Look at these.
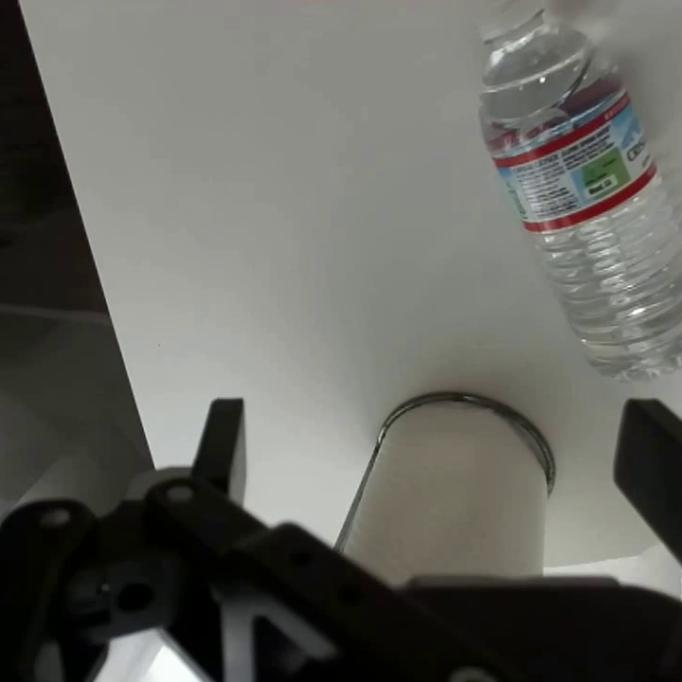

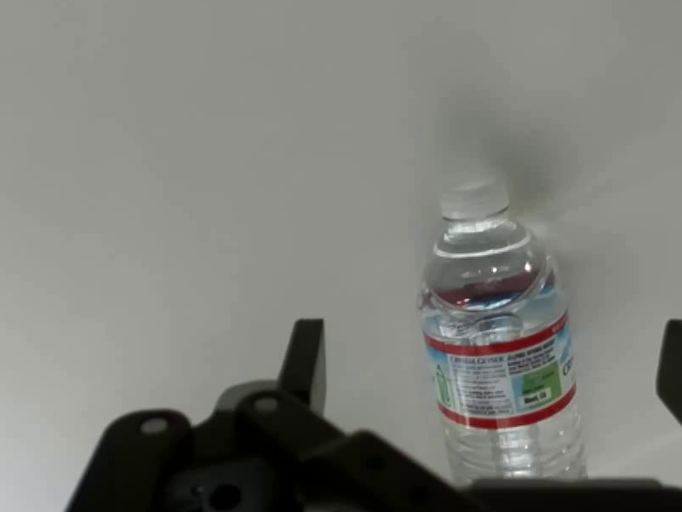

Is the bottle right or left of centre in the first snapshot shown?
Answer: right
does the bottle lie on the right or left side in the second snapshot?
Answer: right
